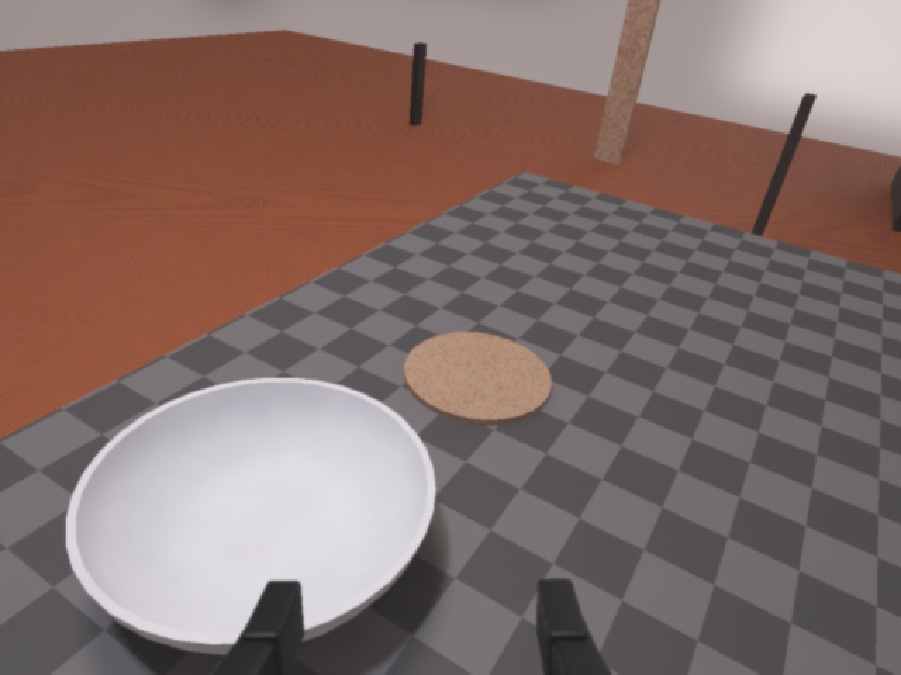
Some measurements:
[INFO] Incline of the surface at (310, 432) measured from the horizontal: 46 deg
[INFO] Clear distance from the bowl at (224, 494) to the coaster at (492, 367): 2.2 inches
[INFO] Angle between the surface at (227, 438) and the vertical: 44 deg
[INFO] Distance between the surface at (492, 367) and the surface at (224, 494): 6.7 inches
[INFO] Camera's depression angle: 32 deg
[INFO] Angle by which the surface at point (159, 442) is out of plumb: 28 deg
